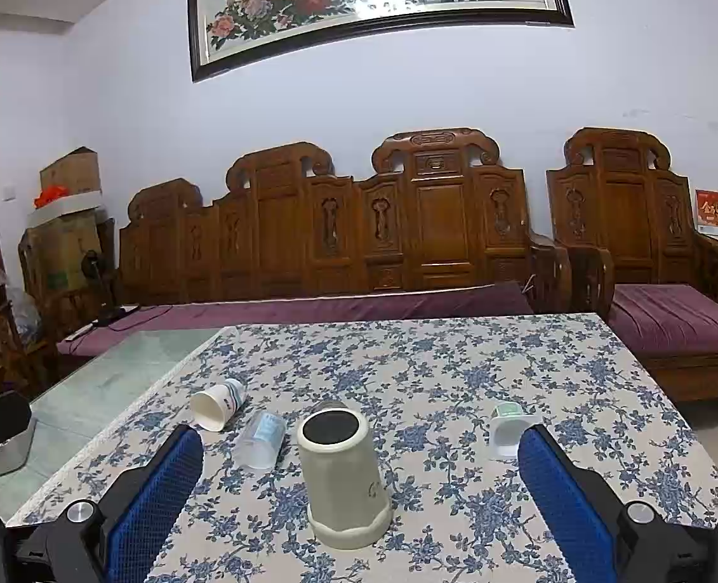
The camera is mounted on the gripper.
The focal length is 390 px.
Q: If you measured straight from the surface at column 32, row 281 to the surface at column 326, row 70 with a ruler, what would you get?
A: 1.85 meters
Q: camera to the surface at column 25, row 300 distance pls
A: 1.46 meters
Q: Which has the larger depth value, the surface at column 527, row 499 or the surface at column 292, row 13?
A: the surface at column 292, row 13
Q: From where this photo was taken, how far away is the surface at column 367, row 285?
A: 1.61 meters
